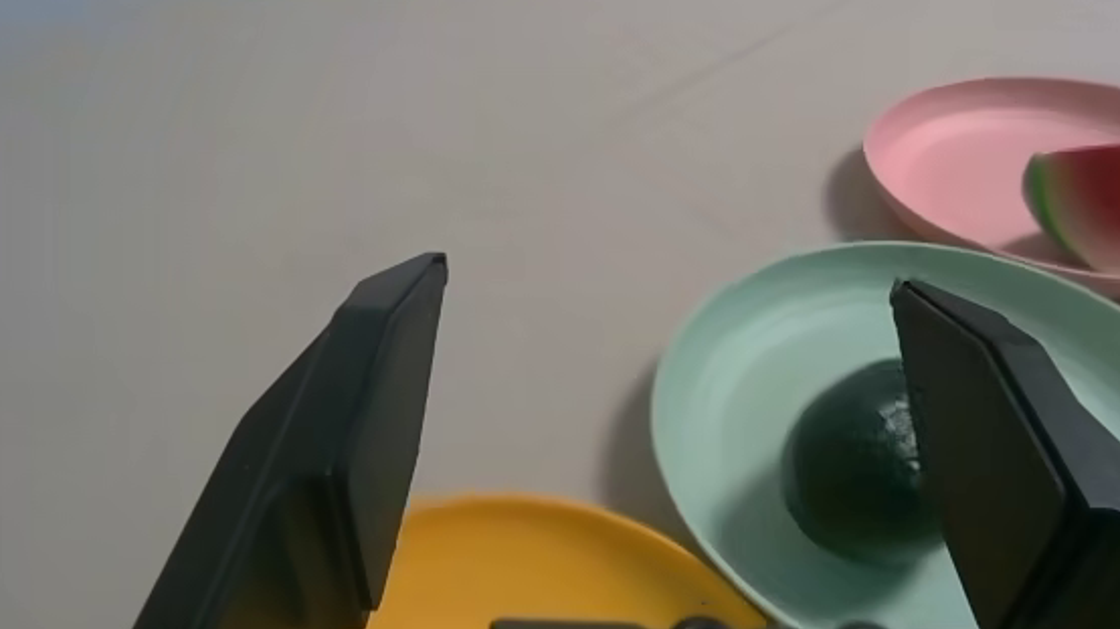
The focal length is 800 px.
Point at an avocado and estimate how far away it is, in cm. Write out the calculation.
Pixel: (854, 480)
Endpoints: (832, 387), (874, 562)
Span in the image = sqrt((874 - 832)^2 + (562 - 387)^2) = 180 px
Real span: about 5.1 cm
Distance from the camera = focal length * real span / span in the image = 800 * 5.1 / 180 = 22.7 cm
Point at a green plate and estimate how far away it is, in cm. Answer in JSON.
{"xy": [781, 334], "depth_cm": 30.5}
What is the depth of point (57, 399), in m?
0.323
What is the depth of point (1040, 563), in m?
0.081
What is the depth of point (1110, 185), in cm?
31.2
